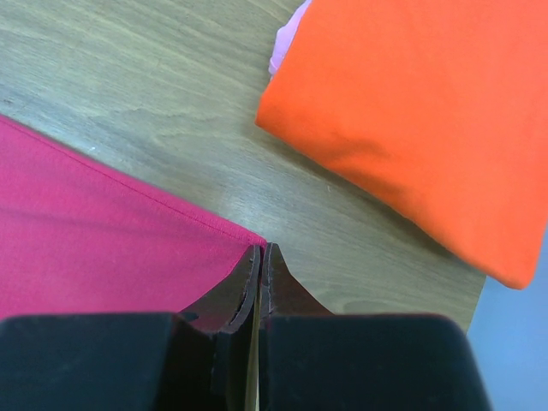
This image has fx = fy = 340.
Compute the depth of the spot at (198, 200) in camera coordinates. 220 mm
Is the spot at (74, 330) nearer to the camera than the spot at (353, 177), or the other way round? the spot at (74, 330)
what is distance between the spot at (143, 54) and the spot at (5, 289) 157 mm
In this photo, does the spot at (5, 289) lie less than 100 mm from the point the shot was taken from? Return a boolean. false
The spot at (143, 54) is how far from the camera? 215 mm
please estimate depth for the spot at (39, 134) 201 mm
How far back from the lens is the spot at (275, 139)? 233 mm
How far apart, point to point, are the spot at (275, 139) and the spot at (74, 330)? 209 mm
